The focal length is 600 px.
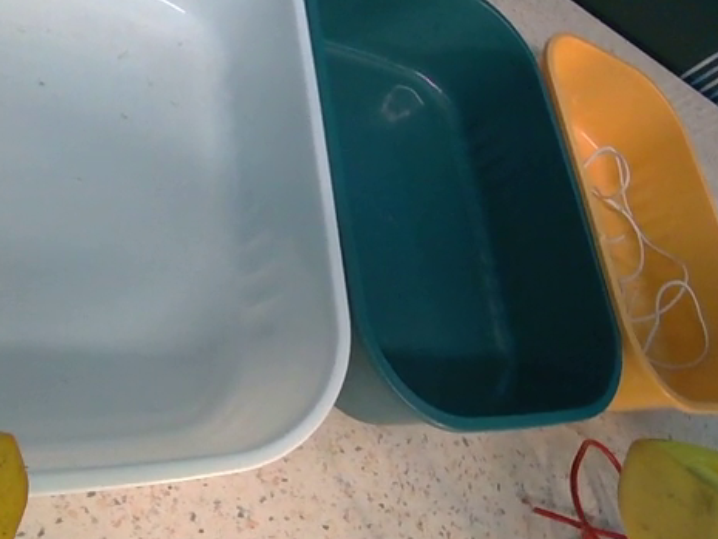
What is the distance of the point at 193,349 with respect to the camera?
243mm

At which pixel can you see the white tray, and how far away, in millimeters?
(50, 189), 230 millimeters

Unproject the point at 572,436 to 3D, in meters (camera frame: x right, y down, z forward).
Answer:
(0.124, 0.097, 0.364)

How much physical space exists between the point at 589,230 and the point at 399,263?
0.101m

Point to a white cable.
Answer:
(644, 258)

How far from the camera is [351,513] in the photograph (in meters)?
0.264

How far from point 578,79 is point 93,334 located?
14.71 inches

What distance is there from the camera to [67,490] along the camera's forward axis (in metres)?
0.146

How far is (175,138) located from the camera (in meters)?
0.272

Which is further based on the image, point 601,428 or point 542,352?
point 601,428

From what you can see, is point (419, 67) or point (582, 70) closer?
point (419, 67)

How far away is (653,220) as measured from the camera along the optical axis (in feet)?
1.515

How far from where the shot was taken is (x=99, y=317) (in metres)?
0.225

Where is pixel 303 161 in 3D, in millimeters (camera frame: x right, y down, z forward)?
(-23, -43, 240)

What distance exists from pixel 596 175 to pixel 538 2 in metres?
0.182

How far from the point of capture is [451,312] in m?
0.337

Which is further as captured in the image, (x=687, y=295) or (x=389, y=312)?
(x=687, y=295)

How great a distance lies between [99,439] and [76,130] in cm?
12.8

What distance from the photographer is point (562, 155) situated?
34.0 centimetres
